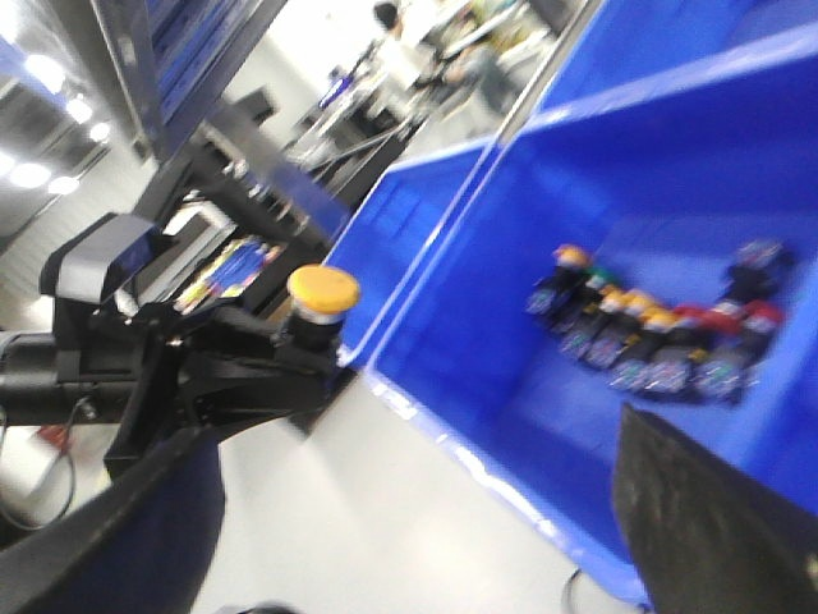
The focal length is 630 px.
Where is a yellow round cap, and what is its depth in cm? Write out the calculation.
Location: (327, 291)
Opposite edges: (288, 289), (359, 289)
Size in pixels = 359 - 288 = 71 px
Real size: about 3.7 cm
Distance = focal length * real size / size in pixels = 630 * 3.7 / 71 = 32.8 cm
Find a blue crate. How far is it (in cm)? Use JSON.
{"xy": [680, 165], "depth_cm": 55.3}
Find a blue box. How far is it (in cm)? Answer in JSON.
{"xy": [385, 246], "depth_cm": 112.1}
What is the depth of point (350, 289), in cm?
33.1
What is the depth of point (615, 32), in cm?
69.7
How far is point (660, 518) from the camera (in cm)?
9.8
